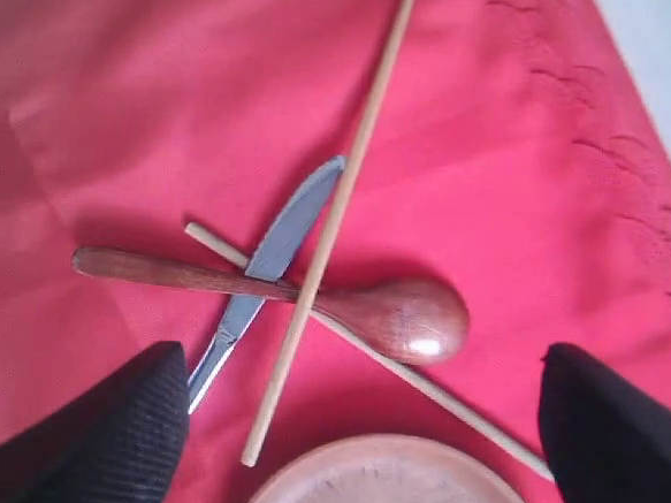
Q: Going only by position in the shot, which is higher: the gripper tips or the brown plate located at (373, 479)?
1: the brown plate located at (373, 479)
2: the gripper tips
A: 2
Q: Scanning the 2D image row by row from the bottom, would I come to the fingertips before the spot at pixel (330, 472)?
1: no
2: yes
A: 1
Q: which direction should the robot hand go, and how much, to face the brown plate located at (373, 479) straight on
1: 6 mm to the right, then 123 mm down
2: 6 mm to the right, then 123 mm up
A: 1
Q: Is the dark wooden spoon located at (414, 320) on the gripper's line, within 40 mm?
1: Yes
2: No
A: 2
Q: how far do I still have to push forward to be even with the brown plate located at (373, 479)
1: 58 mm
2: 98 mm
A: 2
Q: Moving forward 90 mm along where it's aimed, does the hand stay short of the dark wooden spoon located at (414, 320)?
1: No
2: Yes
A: 2
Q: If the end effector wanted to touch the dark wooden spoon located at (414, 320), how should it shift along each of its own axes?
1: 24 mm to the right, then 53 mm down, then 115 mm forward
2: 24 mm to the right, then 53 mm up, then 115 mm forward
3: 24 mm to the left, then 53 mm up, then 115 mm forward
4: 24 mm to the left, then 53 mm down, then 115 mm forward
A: 1
